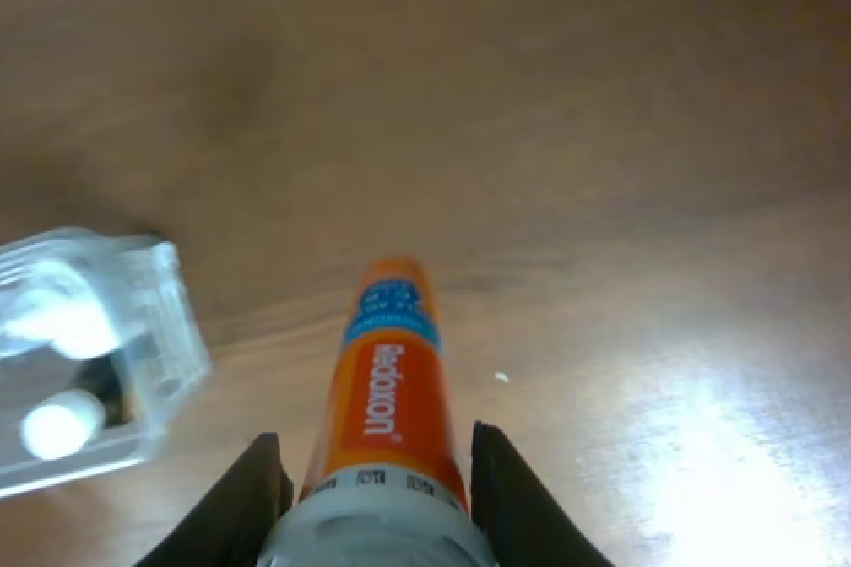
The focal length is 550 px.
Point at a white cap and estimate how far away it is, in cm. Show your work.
Location: (65, 421)
Edge pixels: (43, 402), (82, 447)
Span in the image = √((82 − 43)² + (447 − 402)²) = 60 px
Physical span ≈ 3.1 cm
Distance from the camera = focal length × physical span / span in the image = 550 × 3.1 / 60 = 28.4 cm
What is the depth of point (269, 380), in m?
0.383
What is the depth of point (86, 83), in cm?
37.1
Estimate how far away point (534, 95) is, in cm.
32.8
